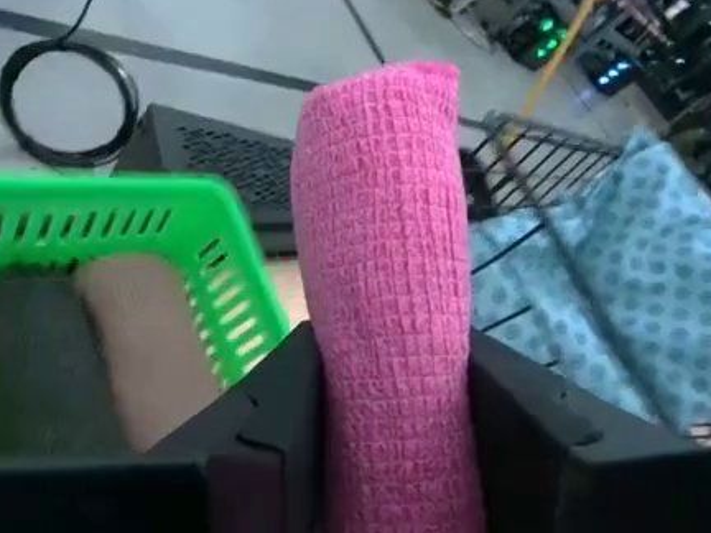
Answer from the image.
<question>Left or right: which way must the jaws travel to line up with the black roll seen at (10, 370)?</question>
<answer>left</answer>
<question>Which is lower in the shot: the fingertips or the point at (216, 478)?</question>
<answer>the point at (216, 478)</answer>
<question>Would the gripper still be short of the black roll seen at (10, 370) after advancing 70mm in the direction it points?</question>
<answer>no</answer>
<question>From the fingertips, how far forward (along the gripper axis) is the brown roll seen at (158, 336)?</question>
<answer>about 0.065m</answer>
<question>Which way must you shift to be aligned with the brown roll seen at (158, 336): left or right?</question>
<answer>left</answer>
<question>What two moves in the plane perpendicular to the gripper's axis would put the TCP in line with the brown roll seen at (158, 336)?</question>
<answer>left 0.071m and down 0.038m</answer>
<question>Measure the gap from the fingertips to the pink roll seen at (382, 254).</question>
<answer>about 0.030m</answer>
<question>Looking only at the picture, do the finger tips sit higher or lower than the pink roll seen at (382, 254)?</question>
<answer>lower</answer>
